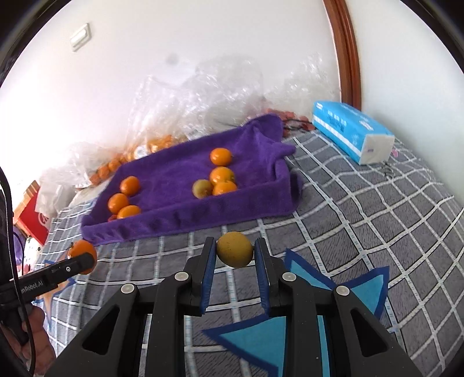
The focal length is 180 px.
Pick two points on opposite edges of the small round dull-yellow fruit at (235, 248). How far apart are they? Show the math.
Physical size ≈ 2.5 cm
Edges: (235, 231), (235, 268)
Size in the image = 268 − 231 = 37 px
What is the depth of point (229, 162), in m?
0.30
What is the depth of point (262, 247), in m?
0.11
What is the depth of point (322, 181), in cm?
22.5
